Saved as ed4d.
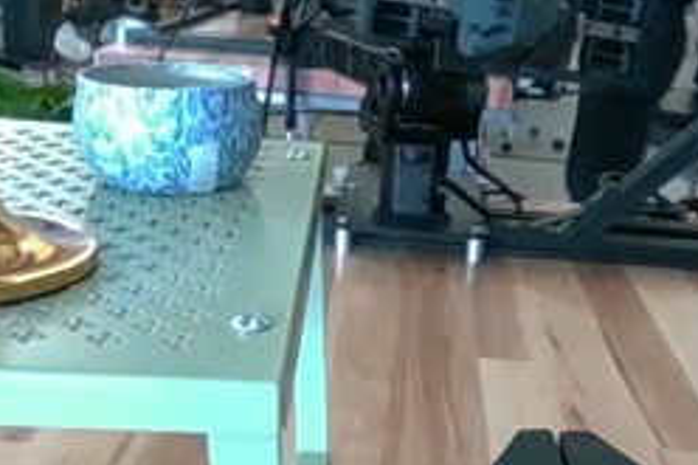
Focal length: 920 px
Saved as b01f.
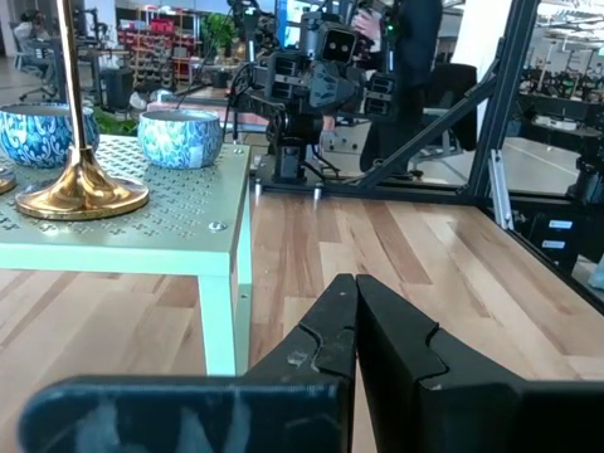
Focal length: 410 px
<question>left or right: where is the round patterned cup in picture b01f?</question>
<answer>Left.</answer>
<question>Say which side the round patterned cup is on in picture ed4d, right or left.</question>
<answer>Left.</answer>
